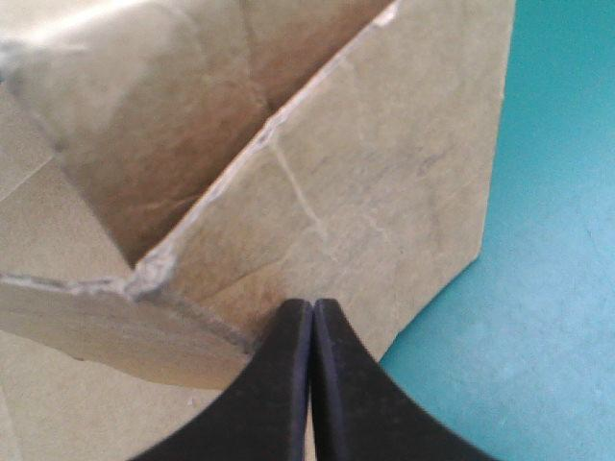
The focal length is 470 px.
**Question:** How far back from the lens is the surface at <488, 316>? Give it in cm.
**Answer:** 24.1 cm

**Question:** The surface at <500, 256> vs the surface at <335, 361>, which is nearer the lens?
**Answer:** the surface at <335, 361>

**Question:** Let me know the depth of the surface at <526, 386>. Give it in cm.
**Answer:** 22.5 cm

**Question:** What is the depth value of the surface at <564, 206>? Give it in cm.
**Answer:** 24.9 cm

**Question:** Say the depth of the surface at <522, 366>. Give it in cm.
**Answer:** 22.8 cm

